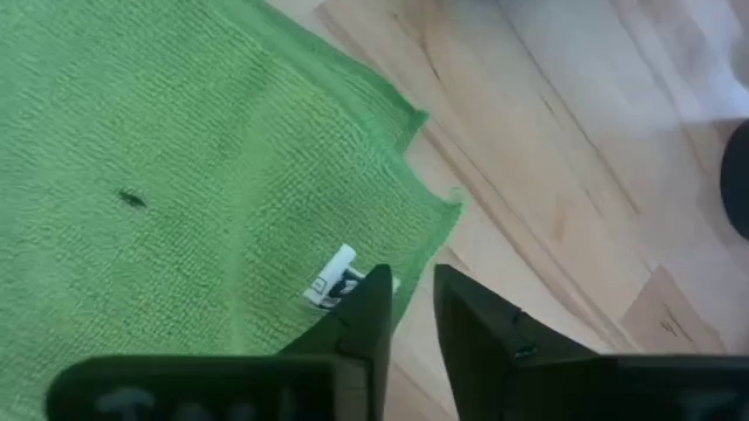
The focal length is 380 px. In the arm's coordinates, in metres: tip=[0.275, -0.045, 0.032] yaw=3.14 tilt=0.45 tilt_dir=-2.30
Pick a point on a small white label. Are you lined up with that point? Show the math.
Small white label: pixel (334, 278)
Going straight down, the gripper lands at: (365, 254)
Gap right in the picture ≈ -0.014 m
Gap up in the picture ≈ -0.009 m
Picture right, in the arm's axes = (cos(yaw), sin(yaw)) = (cos(3.14), sin(3.14)) = (-1.000, 0.002)
Picture up, in the arm's axes = (-sin(yaw), cos(yaw)) = (-0.002, -1.000)
Move = gap right × picture right + gap up × picture up = -0.014 × (-1.000, 0.002) + (-0.009) × (-0.002, -1.000) = (0.014, 0.009) m
Goal = tip + move = (0.275, -0.045) + (0.014, 0.009) = (0.289, -0.036) m
Distance to move = √(0.014² + 0.009²) = 0.017 m
Lined up (within 0.02 m)? 0.017 < 0.02, so yes
